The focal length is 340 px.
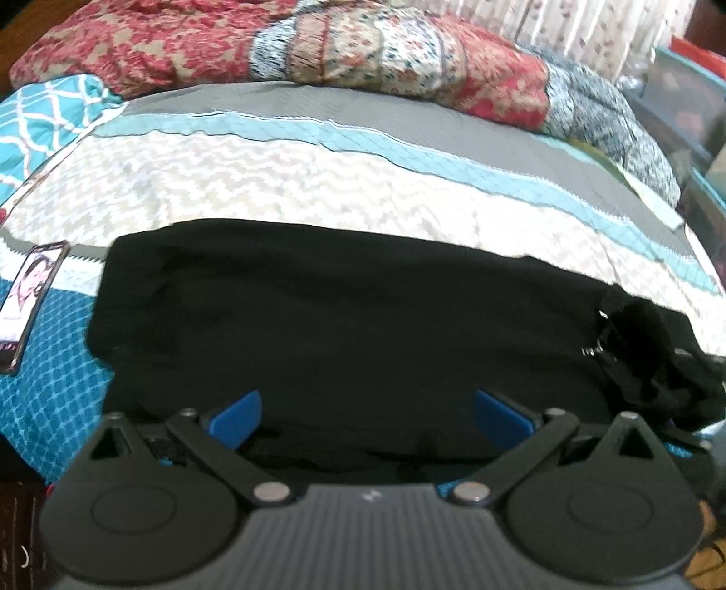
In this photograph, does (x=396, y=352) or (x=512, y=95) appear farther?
(x=512, y=95)

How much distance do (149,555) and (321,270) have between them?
0.737ft

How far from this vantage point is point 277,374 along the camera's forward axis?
0.644 ft

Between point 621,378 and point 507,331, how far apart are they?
4.73 inches

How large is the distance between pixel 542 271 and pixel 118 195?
1.541ft

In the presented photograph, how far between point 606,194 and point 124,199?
0.783 metres

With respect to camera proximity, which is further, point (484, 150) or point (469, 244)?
point (484, 150)

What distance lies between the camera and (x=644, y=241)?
0.450 m

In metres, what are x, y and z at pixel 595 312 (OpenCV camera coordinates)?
(0.222, 0.000, 0.284)

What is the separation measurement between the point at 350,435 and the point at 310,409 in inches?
1.08

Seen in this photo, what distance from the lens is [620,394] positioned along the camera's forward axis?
231 millimetres

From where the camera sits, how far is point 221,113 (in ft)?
1.463

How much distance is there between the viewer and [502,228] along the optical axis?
1.242 ft

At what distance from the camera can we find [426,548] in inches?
1.80

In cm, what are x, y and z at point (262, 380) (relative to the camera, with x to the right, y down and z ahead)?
(-6.5, 4.0, 19.1)

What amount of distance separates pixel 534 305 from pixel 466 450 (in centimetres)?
15.2

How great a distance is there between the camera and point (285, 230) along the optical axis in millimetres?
264

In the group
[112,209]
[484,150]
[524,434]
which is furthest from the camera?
[484,150]

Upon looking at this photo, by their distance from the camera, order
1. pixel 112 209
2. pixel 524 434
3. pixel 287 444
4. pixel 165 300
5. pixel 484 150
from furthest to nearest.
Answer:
pixel 484 150 > pixel 112 209 > pixel 165 300 > pixel 287 444 > pixel 524 434

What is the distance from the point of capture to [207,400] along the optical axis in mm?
168

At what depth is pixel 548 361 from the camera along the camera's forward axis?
24.3 cm

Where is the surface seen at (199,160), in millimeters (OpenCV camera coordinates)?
(-215, -190, 354)
